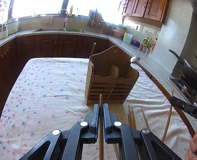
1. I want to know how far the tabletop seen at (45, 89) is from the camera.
293 millimetres
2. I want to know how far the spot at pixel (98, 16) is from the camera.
1305 millimetres
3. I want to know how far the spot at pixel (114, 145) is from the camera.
194 millimetres
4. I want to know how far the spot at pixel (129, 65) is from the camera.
297 millimetres
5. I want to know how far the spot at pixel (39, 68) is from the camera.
383 millimetres
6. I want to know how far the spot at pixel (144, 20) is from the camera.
992 millimetres
